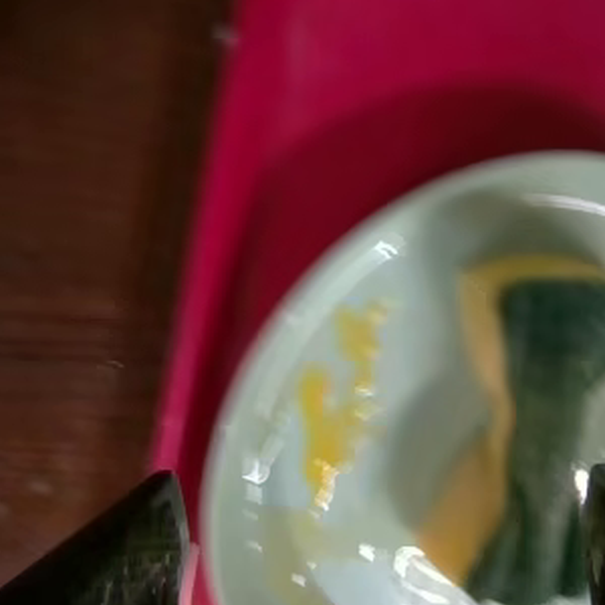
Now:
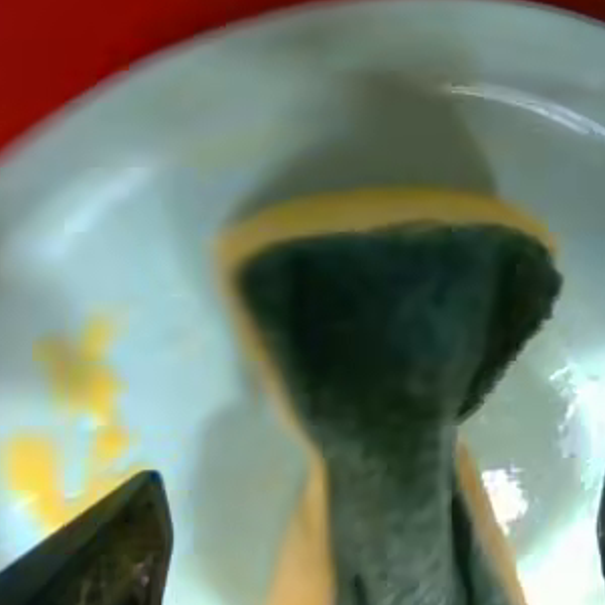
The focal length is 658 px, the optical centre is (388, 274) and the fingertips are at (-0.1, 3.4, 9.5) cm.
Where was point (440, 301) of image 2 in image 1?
[603, 320]
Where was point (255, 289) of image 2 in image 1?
[508, 302]
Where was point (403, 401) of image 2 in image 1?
[577, 373]
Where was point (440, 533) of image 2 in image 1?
[578, 460]
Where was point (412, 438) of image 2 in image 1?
[575, 398]
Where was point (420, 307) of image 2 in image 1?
[593, 322]
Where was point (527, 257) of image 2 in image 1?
out of view
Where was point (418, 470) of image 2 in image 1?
[575, 418]
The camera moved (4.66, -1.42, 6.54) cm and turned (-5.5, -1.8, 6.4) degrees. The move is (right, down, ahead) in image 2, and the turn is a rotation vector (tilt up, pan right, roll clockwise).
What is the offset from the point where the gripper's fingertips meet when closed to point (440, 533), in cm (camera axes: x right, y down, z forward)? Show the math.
Match in image 1: (578, 460)
Lens distortion: small
With the camera's turn undone = (578, 460) rotated by (5.5, 1.8, -6.4) degrees = (612, 372)
Parallax in x = 612 − 440 = 172 px
Pixels from centre = 612 − 388 = 224 px
Depth = (focal length × move right − pixels from centre × move ahead) / parallax = (658 × 4.66 − 224 × 6.54) / 172 = (3066.28 − 1464.96) / 172 = 1601.32 / 172 = 9.3 cm
Right of the camera = (x − centre x) × depth / focal length = (440 − 388) × 9.3 / 658 = 0.7 cm
Down from the camera = (y − centre y) × depth / focal length = (533 − 274) × 9.3 / 658 = 3.7 cm
From the fingertips = (right, down, depth) − fingertips = (0.7, 3.7, 9.3) − (-0.1, 3.4, 9.5) = (0.8, 0.3, -0.2) cm
Between the fingers? yes
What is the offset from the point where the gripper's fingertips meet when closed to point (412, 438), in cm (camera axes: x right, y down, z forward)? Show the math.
Match in image 1: (575, 398)
Lens distortion: small
With the camera's turn undone = (575, 398) rotated by (5.5, 1.8, -6.4) degrees = (604, 312)
Parallax in x = 604 − 412 = 192 px
Pixels from centre = 604 − 388 = 216 px
Depth = (focal length × move right − pixels from centre × move ahead) / parallax = (658 × 4.66 − 216 × 6.54) / 192 = (3066.28 − 1412.64) / 192 = 1653.64 / 192 = 8.6 cm
Right of the camera = (x − centre x) × depth / focal length = (412 − 388) × 8.6 / 658 = 0.3 cm
Down from the camera = (y − centre y) × depth / focal length = (438 − 274) × 8.6 / 658 = 2.1 cm
From the fingertips = (right, down, depth) − fingertips = (0.3, 2.1, 8.6) − (-0.1, 3.4, 9.5) = (0.4, -1.3, -0.9) cm
Between the fingers? maybe
